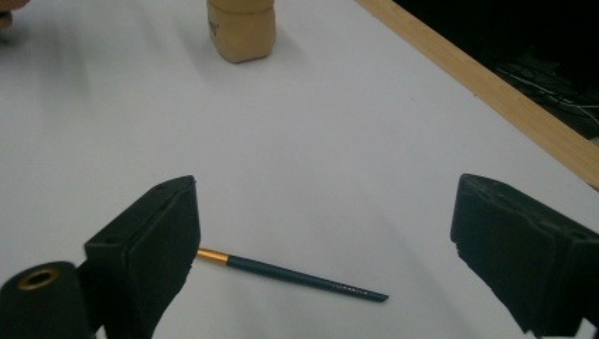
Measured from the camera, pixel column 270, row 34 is 34.2 centimetres away.
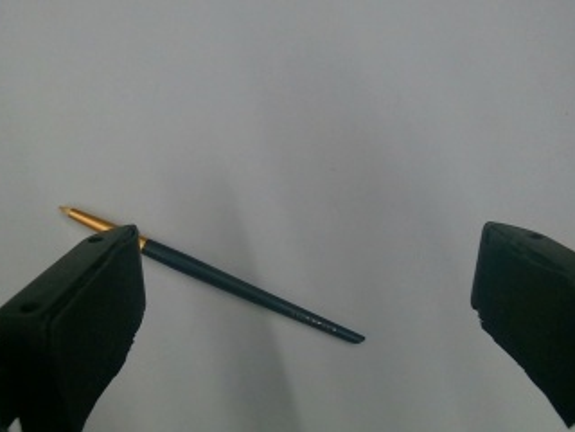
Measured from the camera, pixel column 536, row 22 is 24.2 centimetres away.
